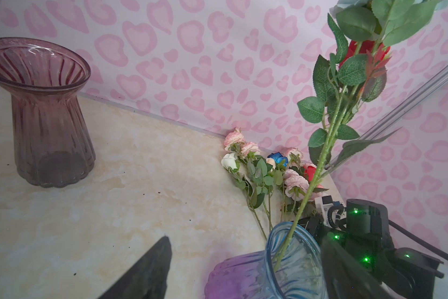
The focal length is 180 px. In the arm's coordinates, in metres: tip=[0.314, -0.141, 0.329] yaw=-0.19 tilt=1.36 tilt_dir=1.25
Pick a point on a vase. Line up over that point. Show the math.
Vase: at (44, 74)
Spot straight below the gripper: below the picture
Error right in the picture: about -0.243 m
Error up in the picture: about 0.219 m
Picture right, in the arm's axes = (cos(yaw), sin(yaw)) = (cos(-0.19), sin(-0.19)) = (0.982, -0.189)
Picture up, in the arm's axes = (-sin(yaw), cos(yaw)) = (0.189, 0.982)
Move = error right * picture right + error up * picture up = -0.243 * (0.982, -0.189) + 0.219 * (0.189, 0.982) = (-0.197, 0.261) m
New position = tip + move = (0.314, -0.141) + (-0.197, 0.261) = (0.117, 0.120) m
Length of the move = sqrt((-0.197)^2 + 0.261^2) = 0.327 m
Lined up to begin with (within 0.02 m)? 0.327 >= 0.02, so no
